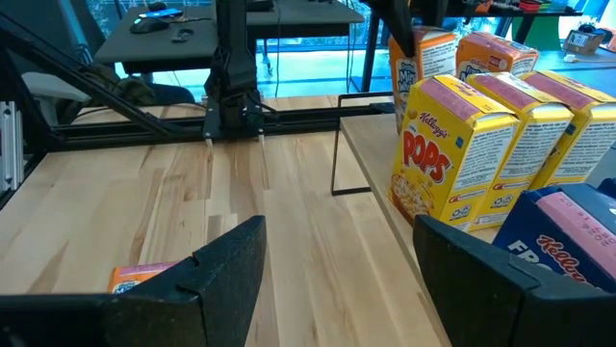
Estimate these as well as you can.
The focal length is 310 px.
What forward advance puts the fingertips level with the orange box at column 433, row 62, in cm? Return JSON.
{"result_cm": 23.5}

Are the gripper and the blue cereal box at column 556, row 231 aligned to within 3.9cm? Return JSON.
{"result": false}

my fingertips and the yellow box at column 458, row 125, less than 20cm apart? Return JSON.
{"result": true}

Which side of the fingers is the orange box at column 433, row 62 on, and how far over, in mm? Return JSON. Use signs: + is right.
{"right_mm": 108}

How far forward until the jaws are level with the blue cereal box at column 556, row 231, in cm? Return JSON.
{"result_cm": 2.1}

